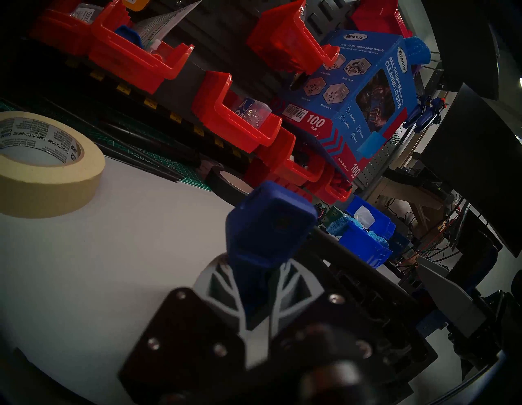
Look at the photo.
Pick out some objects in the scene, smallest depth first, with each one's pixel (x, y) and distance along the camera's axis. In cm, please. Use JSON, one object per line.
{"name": "red plastic bin", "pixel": [146, 71], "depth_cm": 18.3}
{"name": "red plastic bin", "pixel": [207, 105], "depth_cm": 25.4}
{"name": "red plastic bin", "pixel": [280, 37], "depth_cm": 26.3}
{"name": "black tape roll", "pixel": [226, 184], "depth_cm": 30.8}
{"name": "red plastic bin", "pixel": [275, 158], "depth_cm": 34.2}
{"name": "red plastic bin", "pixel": [323, 189], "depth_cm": 41.9}
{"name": "blue plastic bin", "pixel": [357, 240], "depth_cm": 49.3}
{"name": "blue plastic bin", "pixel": [383, 226], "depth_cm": 68.0}

